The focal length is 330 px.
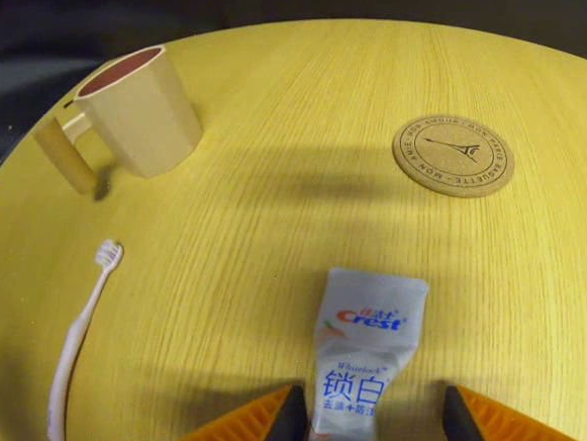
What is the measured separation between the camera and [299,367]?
155 mm

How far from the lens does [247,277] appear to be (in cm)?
19.3

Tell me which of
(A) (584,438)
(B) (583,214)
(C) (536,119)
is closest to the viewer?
(A) (584,438)

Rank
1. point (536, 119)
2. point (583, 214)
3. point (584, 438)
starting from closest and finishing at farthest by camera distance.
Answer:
point (584, 438) < point (583, 214) < point (536, 119)

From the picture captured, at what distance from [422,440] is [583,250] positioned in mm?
176

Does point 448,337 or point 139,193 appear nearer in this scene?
point 448,337

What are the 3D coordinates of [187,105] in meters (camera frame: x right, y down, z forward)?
(-0.096, -0.113, 0.254)

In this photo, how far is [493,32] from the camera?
0.35 metres

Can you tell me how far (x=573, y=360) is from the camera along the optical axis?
0.12 m

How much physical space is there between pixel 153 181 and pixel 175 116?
6.5cm

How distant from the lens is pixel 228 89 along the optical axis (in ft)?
1.08

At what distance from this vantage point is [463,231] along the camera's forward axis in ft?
0.60

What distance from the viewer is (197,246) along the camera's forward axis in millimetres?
214

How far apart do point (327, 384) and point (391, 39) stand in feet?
1.43

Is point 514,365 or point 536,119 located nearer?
point 514,365

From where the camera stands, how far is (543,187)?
0.615 feet

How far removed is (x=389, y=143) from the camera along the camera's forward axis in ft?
0.78

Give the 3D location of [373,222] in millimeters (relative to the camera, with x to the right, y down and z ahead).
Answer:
(50, 1, 198)

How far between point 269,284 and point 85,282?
161 millimetres

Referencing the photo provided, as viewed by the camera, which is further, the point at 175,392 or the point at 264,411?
the point at 175,392

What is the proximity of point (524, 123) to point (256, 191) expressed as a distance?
245 millimetres

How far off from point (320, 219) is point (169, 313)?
0.12 meters

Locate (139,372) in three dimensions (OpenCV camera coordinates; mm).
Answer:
(-105, 103, 170)
